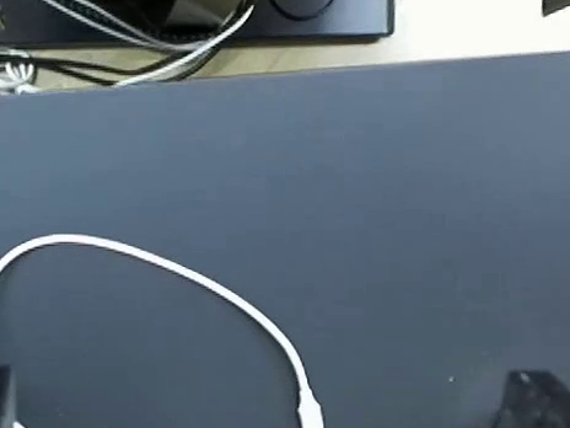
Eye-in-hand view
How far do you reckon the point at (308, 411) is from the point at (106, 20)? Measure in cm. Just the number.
77.7
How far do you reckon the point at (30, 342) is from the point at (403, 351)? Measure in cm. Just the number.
25.5
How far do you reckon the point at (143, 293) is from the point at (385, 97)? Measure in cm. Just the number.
20.6
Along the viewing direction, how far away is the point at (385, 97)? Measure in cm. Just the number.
63.4
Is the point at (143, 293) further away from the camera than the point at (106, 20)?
No.
